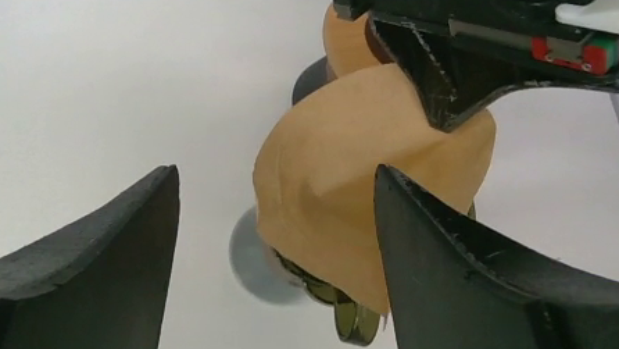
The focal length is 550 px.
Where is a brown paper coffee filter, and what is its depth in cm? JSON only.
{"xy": [361, 123], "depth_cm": 26.3}
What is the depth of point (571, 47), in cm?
14.0
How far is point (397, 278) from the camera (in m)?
0.120
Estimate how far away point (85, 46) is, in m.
0.497
